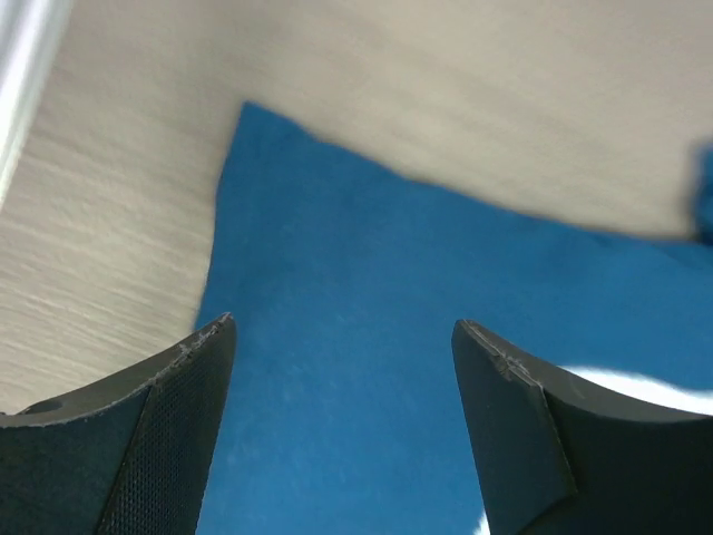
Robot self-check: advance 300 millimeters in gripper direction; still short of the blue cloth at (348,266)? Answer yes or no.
no
